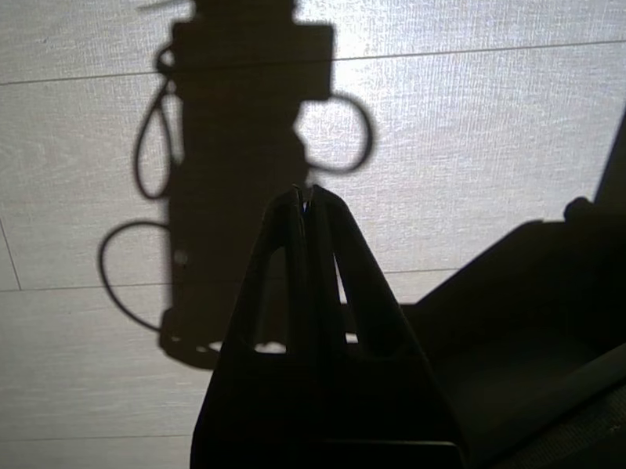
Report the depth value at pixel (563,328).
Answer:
Relative to the camera, pixel (563,328) sits at a depth of 0.524 m.
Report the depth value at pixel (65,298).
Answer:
Relative to the camera, pixel (65,298) sits at a depth of 0.482 m.
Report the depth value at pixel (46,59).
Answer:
Relative to the camera, pixel (46,59) sits at a depth of 0.391 m.
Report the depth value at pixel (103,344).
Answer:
Relative to the camera, pixel (103,344) sits at a depth of 0.507 m.
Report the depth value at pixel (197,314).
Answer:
Relative to the camera, pixel (197,314) sits at a depth of 0.500 m.
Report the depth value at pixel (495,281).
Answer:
Relative to the camera, pixel (495,281) sits at a depth of 0.506 m.
